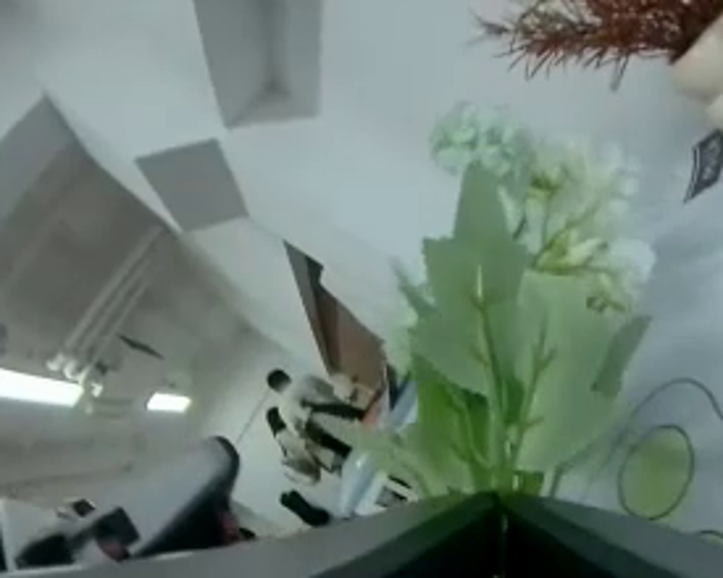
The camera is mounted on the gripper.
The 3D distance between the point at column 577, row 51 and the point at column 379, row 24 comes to 47.7 cm.
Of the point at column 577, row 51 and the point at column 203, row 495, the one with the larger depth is the point at column 577, row 51.
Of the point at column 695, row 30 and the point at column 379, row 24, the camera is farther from the point at column 379, row 24.
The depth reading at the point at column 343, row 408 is 286.4 cm.
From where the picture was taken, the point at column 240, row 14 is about 72.6 cm away.
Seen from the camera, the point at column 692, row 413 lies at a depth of 13.3 cm.
